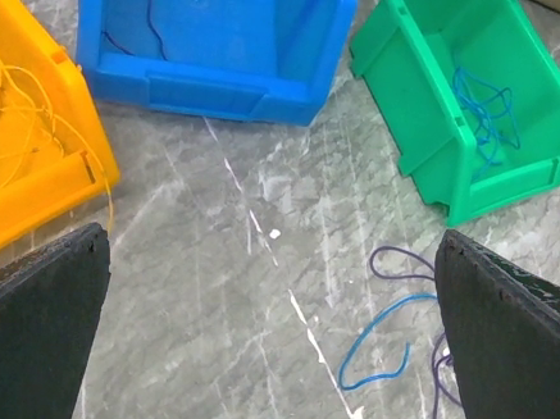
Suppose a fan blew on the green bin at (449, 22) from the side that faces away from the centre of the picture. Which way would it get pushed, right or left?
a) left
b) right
a
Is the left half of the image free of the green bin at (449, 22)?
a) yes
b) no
a
